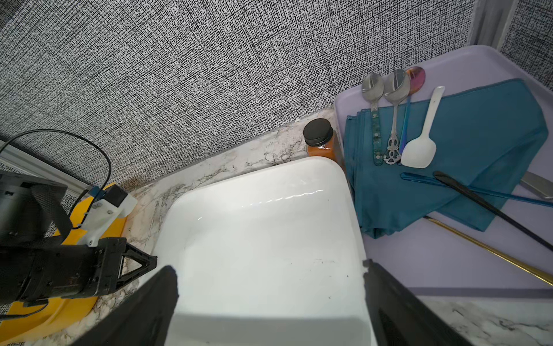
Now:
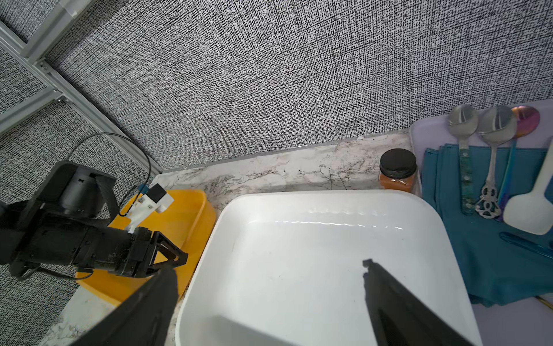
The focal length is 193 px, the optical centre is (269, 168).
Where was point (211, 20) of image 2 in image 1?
[120, 24]
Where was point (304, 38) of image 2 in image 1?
[221, 32]
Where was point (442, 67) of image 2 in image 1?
[348, 43]
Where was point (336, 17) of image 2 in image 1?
[245, 8]
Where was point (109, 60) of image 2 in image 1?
[10, 85]
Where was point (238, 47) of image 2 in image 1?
[157, 50]
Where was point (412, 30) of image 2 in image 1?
[315, 13]
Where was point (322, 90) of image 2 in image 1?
[252, 80]
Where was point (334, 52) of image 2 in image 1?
[253, 42]
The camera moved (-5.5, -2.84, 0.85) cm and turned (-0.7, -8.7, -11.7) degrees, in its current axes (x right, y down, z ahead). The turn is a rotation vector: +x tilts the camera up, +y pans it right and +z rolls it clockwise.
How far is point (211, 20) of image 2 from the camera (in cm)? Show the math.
Match in image 1: (120, 24)
Lens distortion: small, but non-square pixels can throw off triangulation
Depth by eye ~ 42.0 cm
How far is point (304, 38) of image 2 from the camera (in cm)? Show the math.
Match in image 1: (221, 32)
Lens distortion: small, but non-square pixels can throw off triangulation
Depth by eye ~ 39.8 cm
